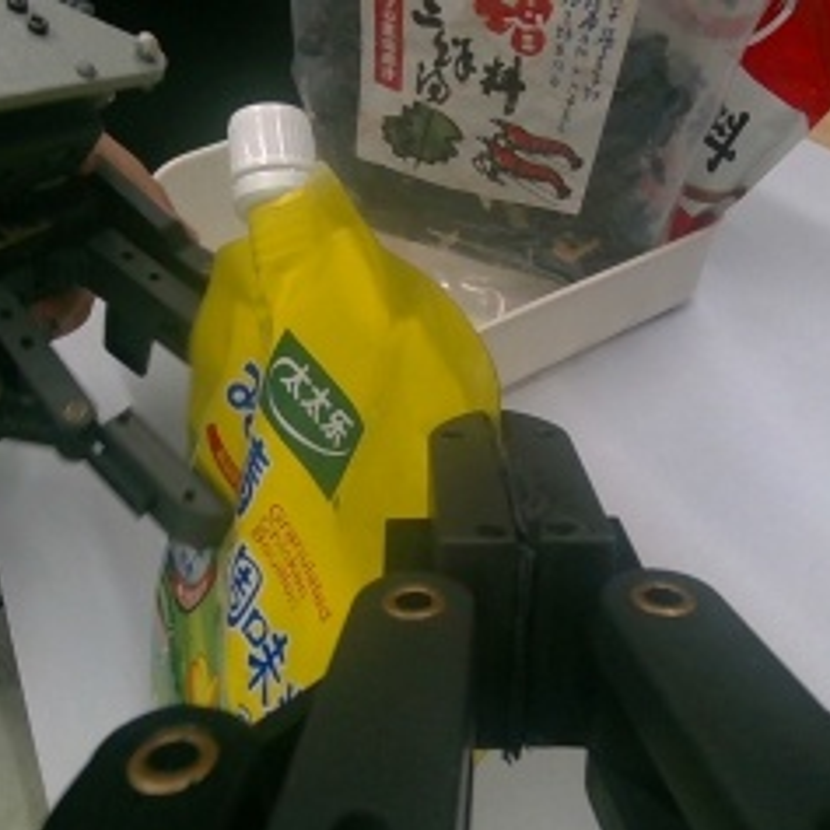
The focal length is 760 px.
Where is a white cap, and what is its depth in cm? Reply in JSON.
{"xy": [274, 148], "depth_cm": 16.2}
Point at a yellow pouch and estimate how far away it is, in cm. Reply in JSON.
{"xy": [341, 358], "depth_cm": 13.1}
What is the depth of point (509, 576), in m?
0.08
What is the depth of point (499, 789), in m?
0.23
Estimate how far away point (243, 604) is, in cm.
15.7
